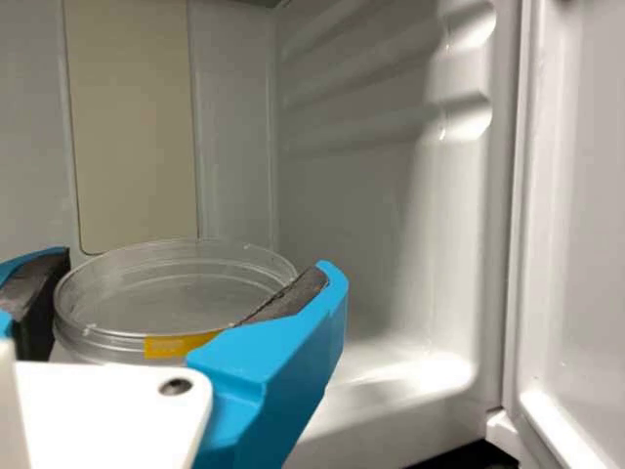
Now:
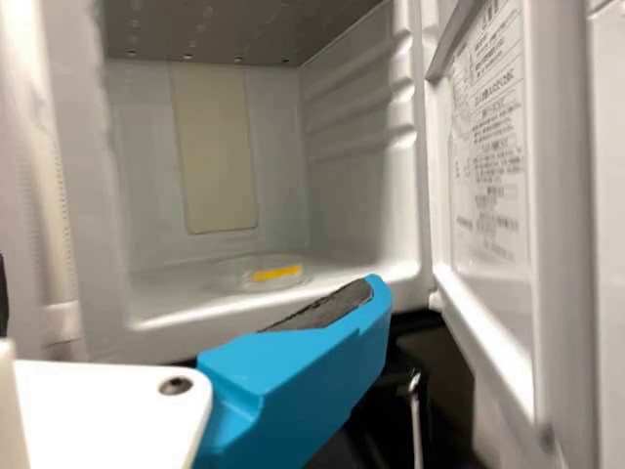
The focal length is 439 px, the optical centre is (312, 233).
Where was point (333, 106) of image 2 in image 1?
[325, 66]
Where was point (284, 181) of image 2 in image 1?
[244, 179]
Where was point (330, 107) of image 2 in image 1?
[320, 70]
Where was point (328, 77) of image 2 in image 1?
[320, 20]
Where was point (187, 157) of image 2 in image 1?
[88, 133]
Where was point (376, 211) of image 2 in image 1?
[391, 247]
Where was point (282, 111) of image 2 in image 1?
[246, 74]
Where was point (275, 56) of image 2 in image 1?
out of view
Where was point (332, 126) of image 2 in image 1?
[322, 99]
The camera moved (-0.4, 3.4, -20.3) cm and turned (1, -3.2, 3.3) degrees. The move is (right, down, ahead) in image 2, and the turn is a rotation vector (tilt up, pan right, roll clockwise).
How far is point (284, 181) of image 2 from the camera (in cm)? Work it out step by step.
Match in image 1: (244, 179)
Lens distortion: small
Corrected for the turn = (244, 179) rotated by (-1, 3.2, -3.3) degrees = (266, 190)
Parallax in x = 266 − 284 = -18 px
Pixels from centre = 266 − 312 = -46 px
Depth = (focal length × move right − pixels from centre × move ahead) / parallax = (439 × (-0.4) − (-46) × (-20.3)) / (-18) = (-175.6 − 933.8) / (-18) = -1109.4 / (-18) = 61.6 cm
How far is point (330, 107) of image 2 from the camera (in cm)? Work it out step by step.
Match in image 1: (320, 70)
Lens distortion: small
Corrected for the turn = (320, 70) rotated by (-1, 3.2, -3.3) degrees = (335, 77)
Parallax in y = 77 − 107 = -30 px
Pixels from centre = 77 − 233 = -156 px
Depth = (focal length × move down − pixels from centre × move ahead) / parallax = (439 × 3.4 − (-156) × (-20.3)) / (-30) = (1492.6 − 3166.8) / (-30) = -1674.2 / (-30) = 55.8 cm
